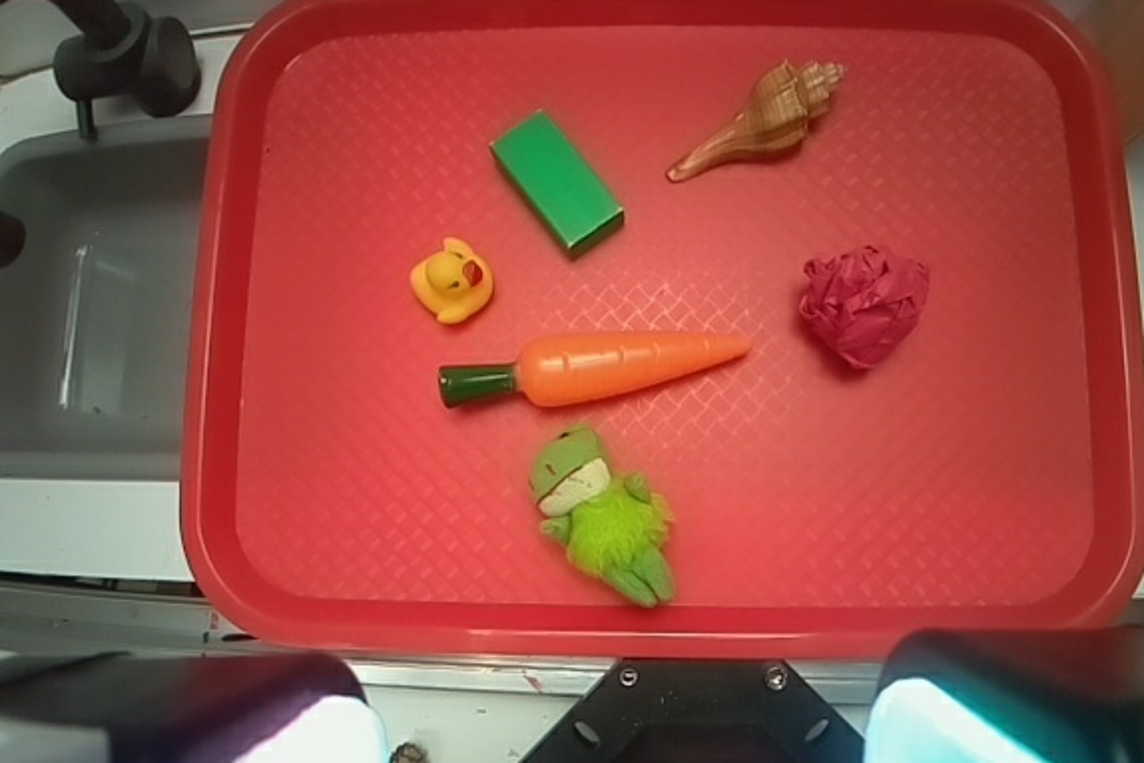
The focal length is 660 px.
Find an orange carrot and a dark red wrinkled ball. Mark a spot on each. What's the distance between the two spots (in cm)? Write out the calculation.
Orange carrot: pixel (598, 369), depth ≈ 27.5 cm
Dark red wrinkled ball: pixel (865, 305), depth ≈ 26.5 cm
Offset across the image ≈ 11.2 cm
Depth offset = 27.5 - 26.5 = 1.0 cm
Straight-line distance = √(offset across the image² + depth offset²) = √(11.2² + 1.0²) = 11.2 cm
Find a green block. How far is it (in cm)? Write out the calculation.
Position in the image: (557, 180)
Edge pixels: (528, 205), (585, 160)
Size in pixels = √((585 - 528)² + (205 - 160)²) = 73 px
True size ≈ 3.2 cm
Depth = focal length × true size / size in pixels = 660 × 3.2 / 73 = 28.9 cm
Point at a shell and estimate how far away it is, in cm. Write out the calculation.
Position in the image: (768, 118)
Edge pixels: (741, 108), (785, 152)
Size in pixels = √((785 - 741)² + (152 - 108)²) = 62 px
True size ≈ 2.7 cm
Depth = focal length × true size / size in pixels = 660 × 2.7 / 62 = 28.7 cm
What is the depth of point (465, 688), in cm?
28.9
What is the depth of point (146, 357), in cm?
32.0
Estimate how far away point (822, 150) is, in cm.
29.8
